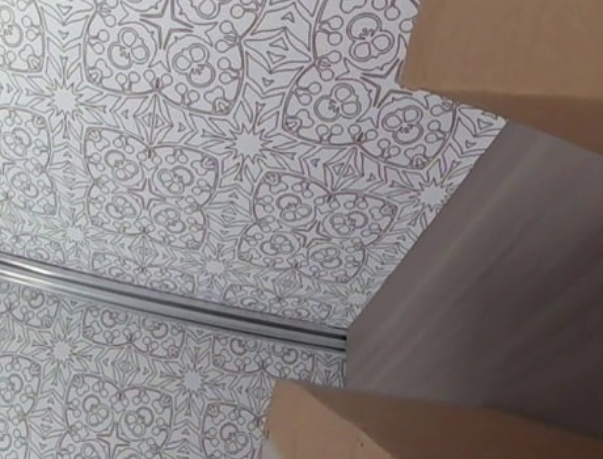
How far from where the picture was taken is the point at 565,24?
11.3 cm

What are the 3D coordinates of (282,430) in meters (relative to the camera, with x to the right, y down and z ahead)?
(-0.014, 0.119, 0.312)

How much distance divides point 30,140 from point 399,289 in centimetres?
47.6

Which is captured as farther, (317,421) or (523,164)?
(523,164)

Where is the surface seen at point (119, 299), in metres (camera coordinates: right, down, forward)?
(-0.279, 0.104, 0.799)

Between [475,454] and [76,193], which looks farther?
[76,193]

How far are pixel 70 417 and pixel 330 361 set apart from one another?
0.414m

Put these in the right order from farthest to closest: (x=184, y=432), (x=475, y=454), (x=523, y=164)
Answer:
(x=184, y=432), (x=523, y=164), (x=475, y=454)

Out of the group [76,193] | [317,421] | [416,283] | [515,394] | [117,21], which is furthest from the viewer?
[76,193]

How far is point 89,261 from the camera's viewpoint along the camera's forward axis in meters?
0.773

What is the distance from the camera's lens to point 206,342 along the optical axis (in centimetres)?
81.3

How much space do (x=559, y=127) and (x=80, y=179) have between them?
58.1cm

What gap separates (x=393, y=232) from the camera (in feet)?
2.137

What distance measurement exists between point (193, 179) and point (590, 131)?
1.655 feet

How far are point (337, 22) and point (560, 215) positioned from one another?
0.238m

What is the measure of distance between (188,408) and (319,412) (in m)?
0.549

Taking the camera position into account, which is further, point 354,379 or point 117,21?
point 354,379

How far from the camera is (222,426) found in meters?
0.745

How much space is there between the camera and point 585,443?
234 millimetres

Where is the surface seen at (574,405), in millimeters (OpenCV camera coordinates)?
(164, 108, 292)

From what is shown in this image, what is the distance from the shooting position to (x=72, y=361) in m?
0.741

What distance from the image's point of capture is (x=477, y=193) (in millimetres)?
491

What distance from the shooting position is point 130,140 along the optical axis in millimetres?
574
